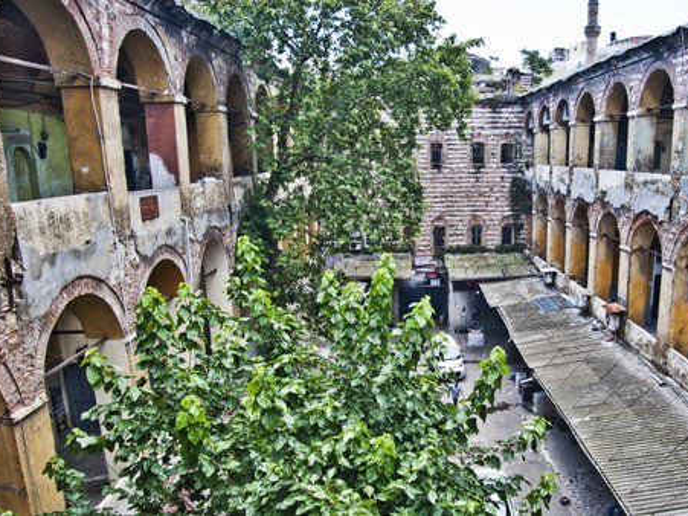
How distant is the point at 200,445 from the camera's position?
215 inches

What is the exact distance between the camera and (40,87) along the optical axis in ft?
42.7

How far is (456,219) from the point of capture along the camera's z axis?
26.9 metres

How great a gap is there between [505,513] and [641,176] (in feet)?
31.5

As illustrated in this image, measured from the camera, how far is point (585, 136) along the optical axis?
19289 millimetres

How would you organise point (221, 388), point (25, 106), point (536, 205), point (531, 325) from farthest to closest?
point (536, 205) > point (531, 325) > point (25, 106) > point (221, 388)

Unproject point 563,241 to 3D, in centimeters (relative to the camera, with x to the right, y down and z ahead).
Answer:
(917, -67, 2238)

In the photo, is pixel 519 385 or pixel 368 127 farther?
pixel 519 385

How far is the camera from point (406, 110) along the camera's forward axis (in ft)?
48.4

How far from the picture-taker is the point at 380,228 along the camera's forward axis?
46.2ft

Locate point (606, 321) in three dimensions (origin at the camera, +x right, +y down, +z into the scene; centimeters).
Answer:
(828, 200, 1675)

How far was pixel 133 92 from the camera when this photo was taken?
15610 mm

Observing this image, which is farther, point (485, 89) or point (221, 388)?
point (485, 89)

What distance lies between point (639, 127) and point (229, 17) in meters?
11.3

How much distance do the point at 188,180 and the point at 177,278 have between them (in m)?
2.31

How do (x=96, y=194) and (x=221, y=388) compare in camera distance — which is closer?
(x=221, y=388)

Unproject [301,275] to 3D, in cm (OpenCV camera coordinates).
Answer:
(-109, 47, 1519)

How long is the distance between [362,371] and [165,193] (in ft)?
27.0

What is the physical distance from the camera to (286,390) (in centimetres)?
543

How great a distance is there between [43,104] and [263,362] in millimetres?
10093

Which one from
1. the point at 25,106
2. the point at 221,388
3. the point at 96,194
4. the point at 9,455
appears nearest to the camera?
the point at 221,388

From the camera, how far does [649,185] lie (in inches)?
556

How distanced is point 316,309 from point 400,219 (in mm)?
3615
